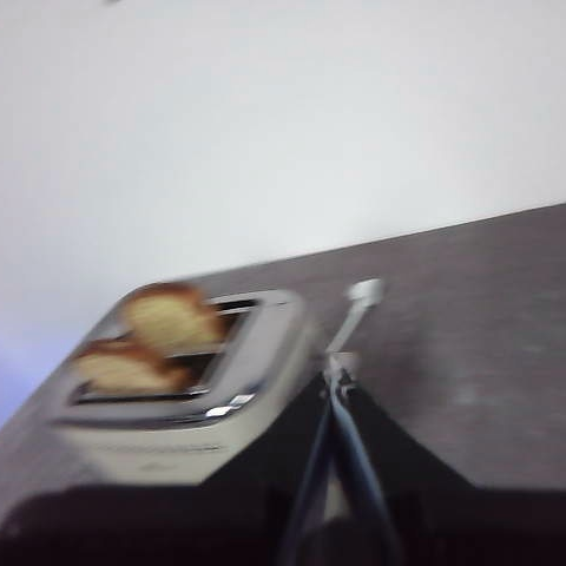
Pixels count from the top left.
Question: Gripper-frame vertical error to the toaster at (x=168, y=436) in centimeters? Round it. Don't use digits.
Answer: Down by nineteen centimetres.

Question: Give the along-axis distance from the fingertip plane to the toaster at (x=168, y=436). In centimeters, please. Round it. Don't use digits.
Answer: Twenty-two centimetres.

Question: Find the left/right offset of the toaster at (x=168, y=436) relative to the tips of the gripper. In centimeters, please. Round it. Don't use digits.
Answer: Left by thirteen centimetres.

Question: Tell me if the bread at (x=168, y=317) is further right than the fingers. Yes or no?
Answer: No.

